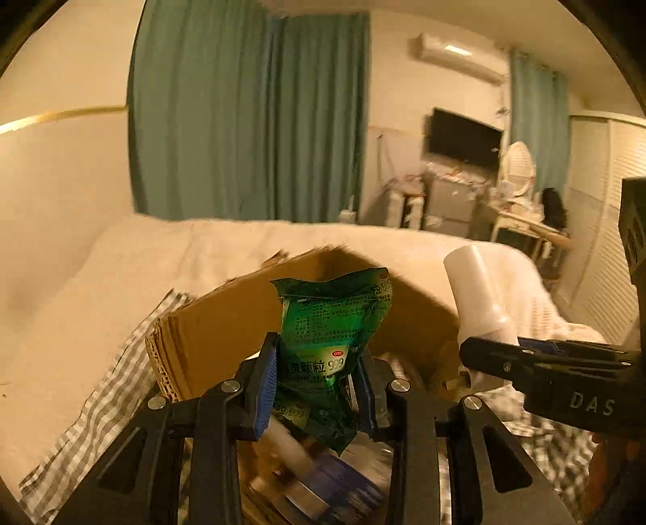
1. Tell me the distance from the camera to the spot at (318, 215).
237 cm
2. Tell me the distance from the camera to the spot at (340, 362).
10 cm
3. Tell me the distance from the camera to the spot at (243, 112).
153 cm
